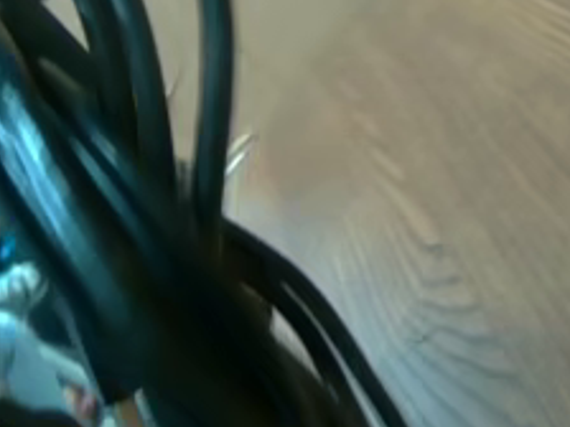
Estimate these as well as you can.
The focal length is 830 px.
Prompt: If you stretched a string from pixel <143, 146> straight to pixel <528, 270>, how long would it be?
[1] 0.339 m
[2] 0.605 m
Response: [1] 0.339 m

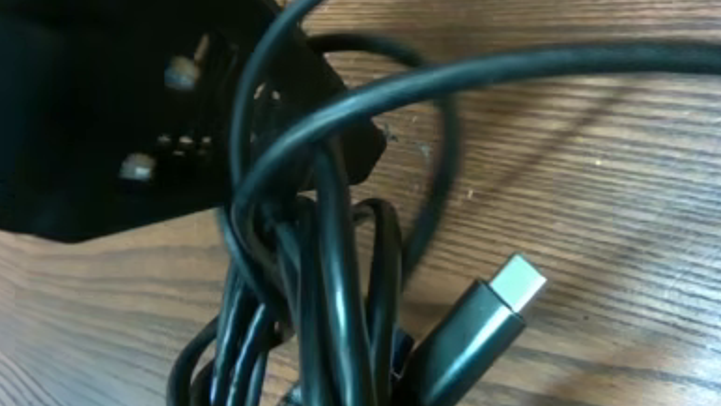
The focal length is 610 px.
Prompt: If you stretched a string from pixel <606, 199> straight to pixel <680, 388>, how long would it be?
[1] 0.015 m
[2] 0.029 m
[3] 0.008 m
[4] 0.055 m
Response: [4] 0.055 m

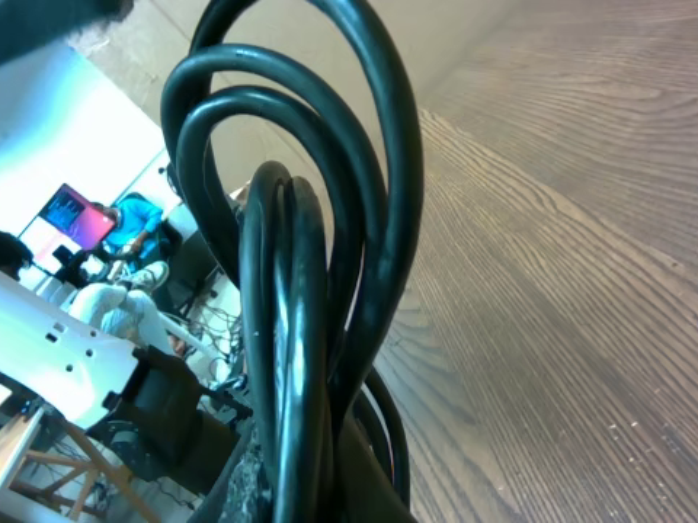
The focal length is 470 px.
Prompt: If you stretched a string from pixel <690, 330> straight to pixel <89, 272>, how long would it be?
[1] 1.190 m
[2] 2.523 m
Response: [2] 2.523 m

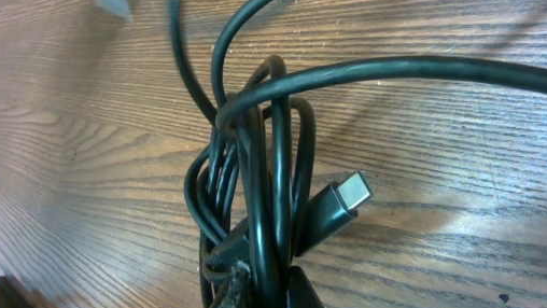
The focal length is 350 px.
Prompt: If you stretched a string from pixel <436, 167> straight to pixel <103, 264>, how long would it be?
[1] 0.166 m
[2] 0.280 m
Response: [2] 0.280 m

